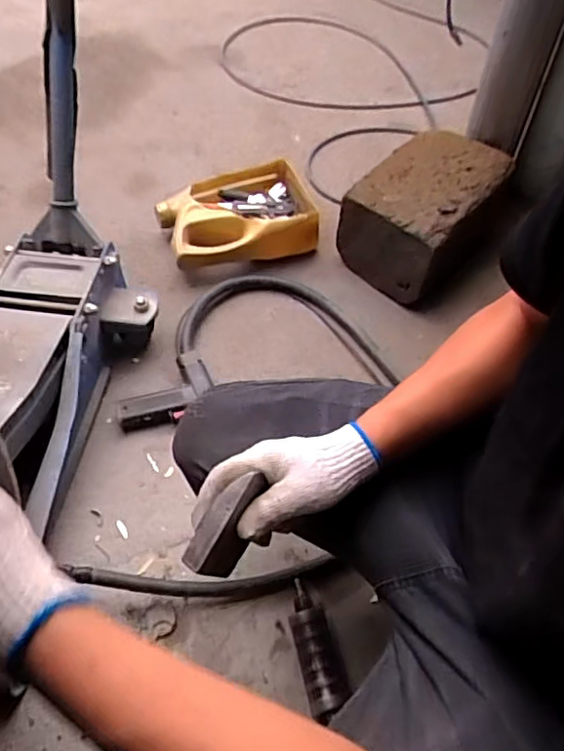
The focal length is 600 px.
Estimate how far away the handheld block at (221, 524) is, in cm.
48.4
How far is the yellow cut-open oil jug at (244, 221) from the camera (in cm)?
121.6
